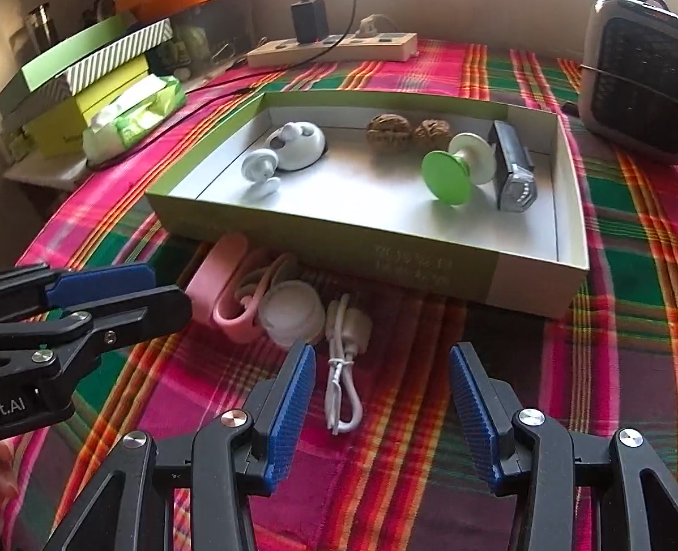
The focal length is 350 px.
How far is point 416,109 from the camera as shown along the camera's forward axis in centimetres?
23.0

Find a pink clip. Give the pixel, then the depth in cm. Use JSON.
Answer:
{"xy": [222, 280], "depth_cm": 15.6}

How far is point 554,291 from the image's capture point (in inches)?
4.75

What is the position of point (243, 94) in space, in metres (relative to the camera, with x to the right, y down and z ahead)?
(-0.124, -0.222, 0.381)

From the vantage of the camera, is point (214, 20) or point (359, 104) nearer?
point (359, 104)

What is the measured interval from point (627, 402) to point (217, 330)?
0.19 meters

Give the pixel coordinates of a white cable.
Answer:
(344,376)

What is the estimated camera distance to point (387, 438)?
121 mm

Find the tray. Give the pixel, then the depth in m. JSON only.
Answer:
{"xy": [426, 263], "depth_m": 0.139}

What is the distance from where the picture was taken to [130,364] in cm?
15.9

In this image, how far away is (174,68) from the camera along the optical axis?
1.720 ft

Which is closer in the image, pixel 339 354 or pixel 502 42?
pixel 339 354

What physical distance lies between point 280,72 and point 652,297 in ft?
1.61

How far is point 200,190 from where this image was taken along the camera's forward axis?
0.780 feet

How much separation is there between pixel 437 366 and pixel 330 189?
0.13 metres

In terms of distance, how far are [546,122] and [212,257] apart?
0.742 feet

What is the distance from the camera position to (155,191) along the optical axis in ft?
0.65

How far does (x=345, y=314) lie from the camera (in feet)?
0.47

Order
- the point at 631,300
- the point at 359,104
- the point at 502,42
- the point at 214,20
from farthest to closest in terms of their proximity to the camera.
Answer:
the point at 214,20 > the point at 502,42 > the point at 359,104 > the point at 631,300

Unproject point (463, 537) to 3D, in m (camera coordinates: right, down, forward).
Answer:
(0.040, 0.092, 0.091)
